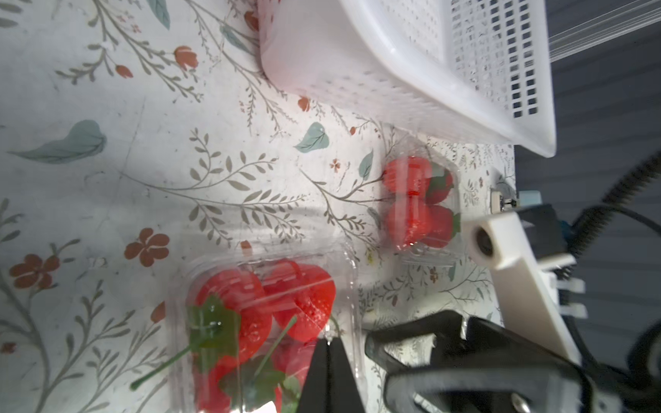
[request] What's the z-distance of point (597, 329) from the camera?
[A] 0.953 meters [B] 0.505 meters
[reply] B
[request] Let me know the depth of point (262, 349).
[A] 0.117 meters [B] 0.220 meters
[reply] A
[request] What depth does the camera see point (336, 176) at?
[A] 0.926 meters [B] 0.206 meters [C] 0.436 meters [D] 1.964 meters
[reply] B
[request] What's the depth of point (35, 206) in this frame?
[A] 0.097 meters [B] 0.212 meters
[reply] A
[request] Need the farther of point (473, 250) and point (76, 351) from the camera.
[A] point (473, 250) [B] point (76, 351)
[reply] A
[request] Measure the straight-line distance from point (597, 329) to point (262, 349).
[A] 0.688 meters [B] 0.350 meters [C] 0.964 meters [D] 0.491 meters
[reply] A
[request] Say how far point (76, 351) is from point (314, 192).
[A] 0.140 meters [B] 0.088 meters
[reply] A
